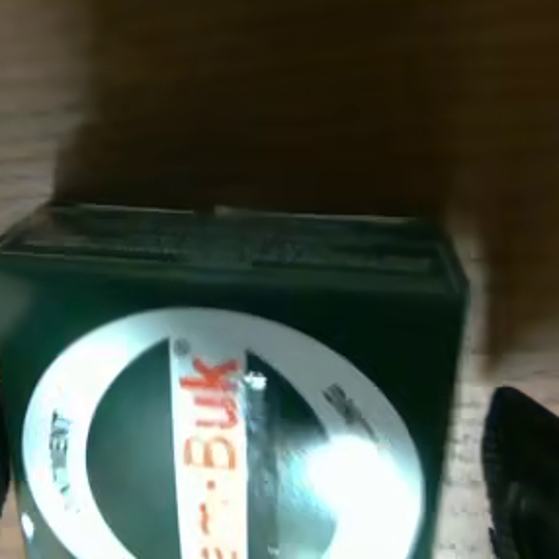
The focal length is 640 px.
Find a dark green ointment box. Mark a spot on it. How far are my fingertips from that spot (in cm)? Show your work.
Where the fingertips would meet: pixel (244, 437), depth ≈ 9.5 cm
Dark green ointment box: pixel (227, 343), depth ≈ 7.6 cm
Forward = object depth - fingertip depth = 7.6 - 9.5 = -1.9 cm
Right of the fingertips ≈ -0.2 cm
Down from the fingertips ≈ -1.8 cm
Total distance = sqrt(forward^2 + right^2 + down^2) = sqrt((-1.9)^2 + (-0.2)^2 + (-1.8)^2) = 2.6 cm
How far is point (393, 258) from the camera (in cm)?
8.0
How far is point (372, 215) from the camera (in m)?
0.097
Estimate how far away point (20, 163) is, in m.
0.102
